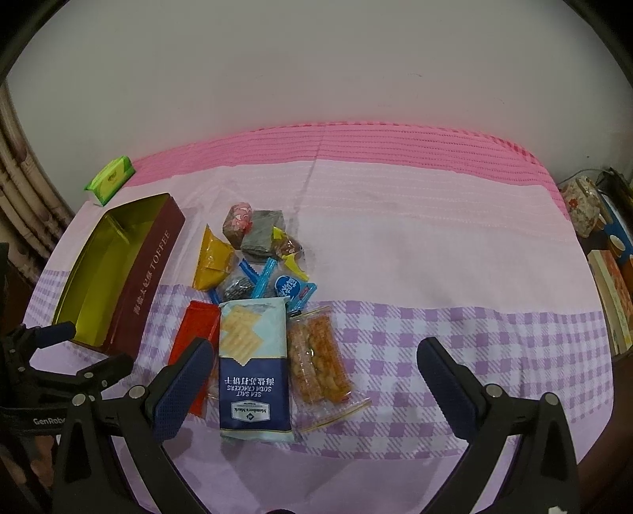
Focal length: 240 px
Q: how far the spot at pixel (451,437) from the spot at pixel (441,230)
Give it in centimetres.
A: 22.4
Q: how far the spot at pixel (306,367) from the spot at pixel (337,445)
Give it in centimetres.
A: 7.0
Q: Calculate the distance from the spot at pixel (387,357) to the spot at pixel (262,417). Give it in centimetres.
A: 11.3
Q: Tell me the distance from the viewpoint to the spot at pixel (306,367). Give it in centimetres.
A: 17.8
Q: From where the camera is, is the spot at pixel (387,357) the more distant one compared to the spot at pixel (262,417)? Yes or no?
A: yes
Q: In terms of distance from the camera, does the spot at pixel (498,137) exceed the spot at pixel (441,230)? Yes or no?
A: yes
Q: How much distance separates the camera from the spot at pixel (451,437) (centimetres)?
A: 14.3
